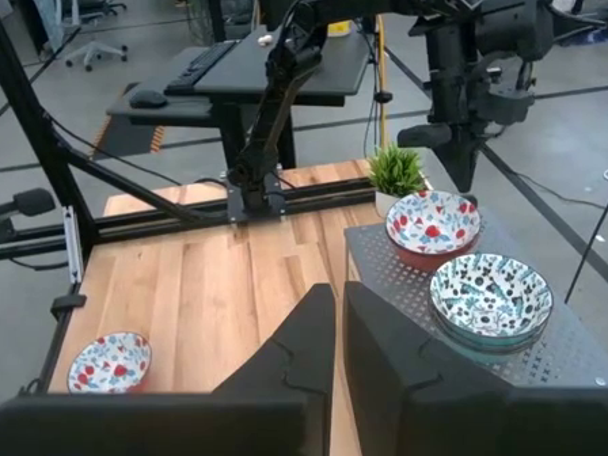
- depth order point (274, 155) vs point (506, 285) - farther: point (274, 155)
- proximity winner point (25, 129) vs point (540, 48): point (540, 48)
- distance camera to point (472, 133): 54 cm
